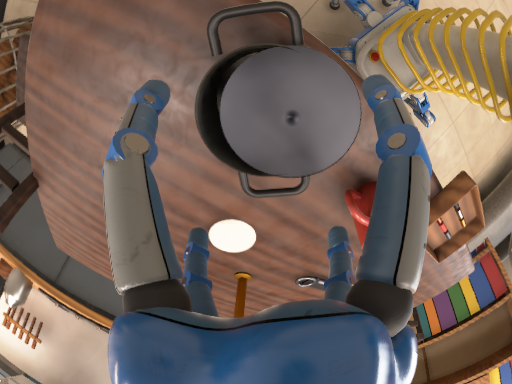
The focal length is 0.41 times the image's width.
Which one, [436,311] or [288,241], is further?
[436,311]

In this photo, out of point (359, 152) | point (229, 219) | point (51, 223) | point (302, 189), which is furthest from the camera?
point (51, 223)

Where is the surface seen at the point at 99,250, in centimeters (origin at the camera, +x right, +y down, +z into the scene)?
(-46.8, 17.5, 49.0)

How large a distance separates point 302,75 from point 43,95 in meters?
0.411

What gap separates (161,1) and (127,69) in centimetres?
9.4

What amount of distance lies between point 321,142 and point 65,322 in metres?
2.445

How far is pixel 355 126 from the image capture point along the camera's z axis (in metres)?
0.171

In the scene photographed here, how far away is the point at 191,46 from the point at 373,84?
0.636ft

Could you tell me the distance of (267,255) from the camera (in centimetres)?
41.7

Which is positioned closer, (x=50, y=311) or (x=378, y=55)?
(x=378, y=55)

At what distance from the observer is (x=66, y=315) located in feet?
3.823

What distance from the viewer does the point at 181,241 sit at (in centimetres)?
40.6

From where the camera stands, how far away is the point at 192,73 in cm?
20.4

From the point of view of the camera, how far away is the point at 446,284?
0.590 m

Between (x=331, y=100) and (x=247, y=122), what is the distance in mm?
77

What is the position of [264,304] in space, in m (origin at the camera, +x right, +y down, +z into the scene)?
(0.027, 0.363, 0.611)

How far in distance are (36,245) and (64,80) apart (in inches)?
62.35

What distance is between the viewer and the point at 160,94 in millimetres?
89

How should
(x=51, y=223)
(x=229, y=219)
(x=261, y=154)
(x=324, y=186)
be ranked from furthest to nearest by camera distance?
(x=51, y=223)
(x=229, y=219)
(x=324, y=186)
(x=261, y=154)

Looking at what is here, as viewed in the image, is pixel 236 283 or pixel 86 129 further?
pixel 236 283

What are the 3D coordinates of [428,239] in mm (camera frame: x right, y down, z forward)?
(408, 112, 370)

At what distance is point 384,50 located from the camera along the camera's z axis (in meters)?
0.515

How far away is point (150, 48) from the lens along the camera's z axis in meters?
0.181
